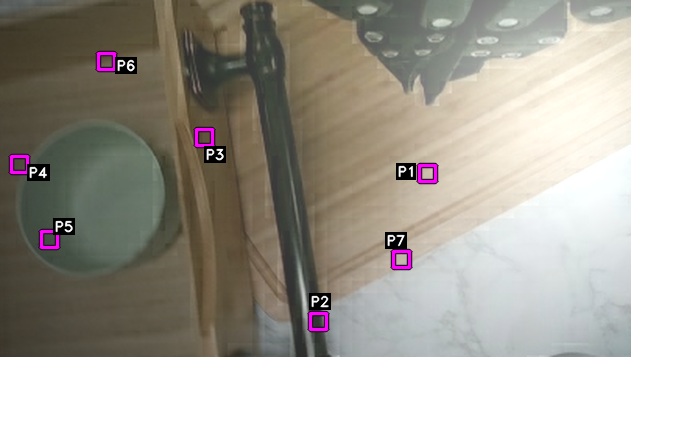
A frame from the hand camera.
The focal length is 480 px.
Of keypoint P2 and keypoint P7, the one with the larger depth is keypoint P7.
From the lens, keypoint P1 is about 39.0 centimetres away.
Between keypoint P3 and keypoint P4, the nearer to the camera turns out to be keypoint P3.
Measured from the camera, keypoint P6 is 41.6 centimetres away.
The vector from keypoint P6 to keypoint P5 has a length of 15.5 centimetres.
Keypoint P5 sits 36.4 centimetres from the camera.
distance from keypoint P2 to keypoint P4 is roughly 28.9 centimetres
